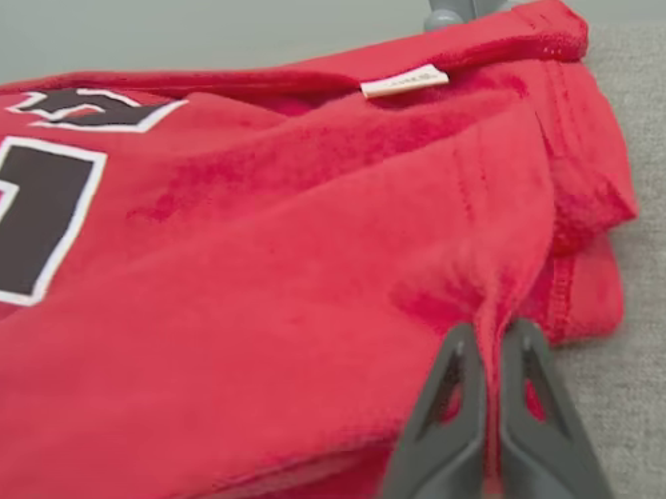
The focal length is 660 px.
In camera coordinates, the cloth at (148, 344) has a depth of 14.6 cm.
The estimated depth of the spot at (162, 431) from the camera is 13.6 cm.
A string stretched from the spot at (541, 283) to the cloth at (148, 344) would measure 8.3 cm.
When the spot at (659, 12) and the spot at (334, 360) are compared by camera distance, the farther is the spot at (659, 12).
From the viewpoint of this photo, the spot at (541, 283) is 13.3 cm away.
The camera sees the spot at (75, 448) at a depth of 14.1 cm.
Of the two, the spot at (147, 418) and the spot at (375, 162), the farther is the spot at (375, 162).
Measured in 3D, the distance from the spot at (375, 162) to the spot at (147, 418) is 8.0 cm.
